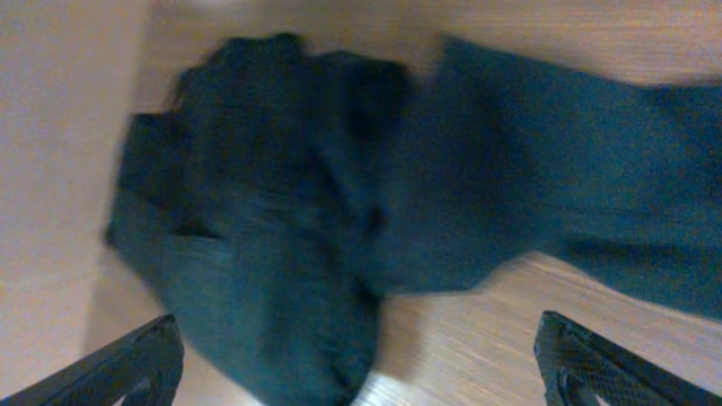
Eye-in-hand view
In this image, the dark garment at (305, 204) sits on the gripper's left.
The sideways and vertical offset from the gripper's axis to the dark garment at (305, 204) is 32 millimetres to the left and 21 millimetres down.
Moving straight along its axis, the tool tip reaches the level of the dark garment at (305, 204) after 117 millimetres.
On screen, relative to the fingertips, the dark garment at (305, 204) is higher.
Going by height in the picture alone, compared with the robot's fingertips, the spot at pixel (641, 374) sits lower.
